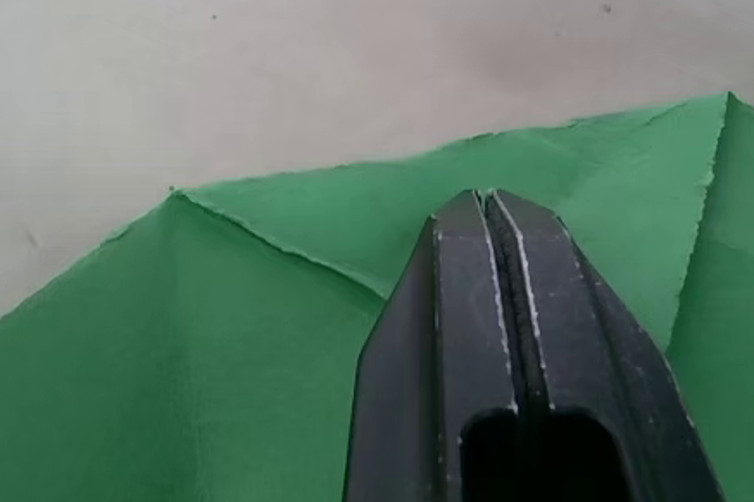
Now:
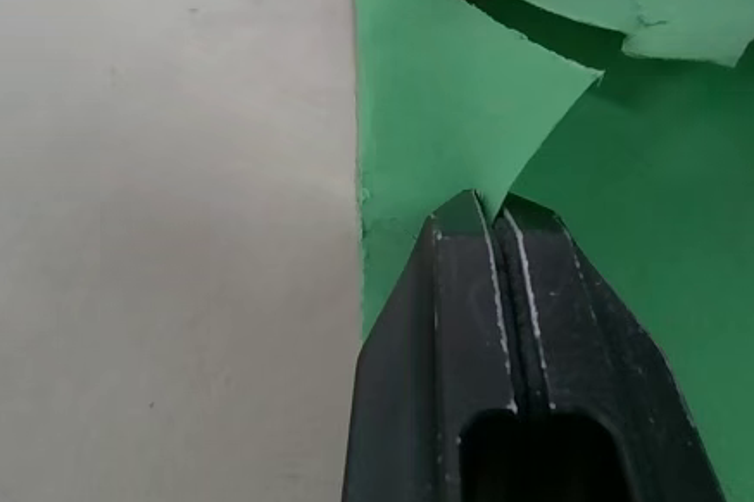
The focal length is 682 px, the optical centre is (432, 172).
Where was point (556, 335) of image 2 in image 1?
on the gripper
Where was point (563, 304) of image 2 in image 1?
on the gripper
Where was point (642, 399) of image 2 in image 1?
on the gripper
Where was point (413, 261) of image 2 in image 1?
on the gripper
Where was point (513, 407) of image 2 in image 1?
on the gripper
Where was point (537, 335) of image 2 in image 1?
on the gripper
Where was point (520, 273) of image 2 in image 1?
on the gripper
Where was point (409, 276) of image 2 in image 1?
on the gripper
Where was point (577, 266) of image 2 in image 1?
on the gripper
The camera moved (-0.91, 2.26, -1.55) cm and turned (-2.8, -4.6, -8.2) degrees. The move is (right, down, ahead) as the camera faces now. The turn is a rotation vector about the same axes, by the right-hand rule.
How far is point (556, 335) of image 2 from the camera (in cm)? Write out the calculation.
Match in image 1: it moves with the camera, so can't triangulate
Depth: about 6.3 cm
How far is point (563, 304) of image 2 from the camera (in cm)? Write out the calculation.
Match in image 1: it moves with the camera, so can't triangulate
Depth: about 6.6 cm
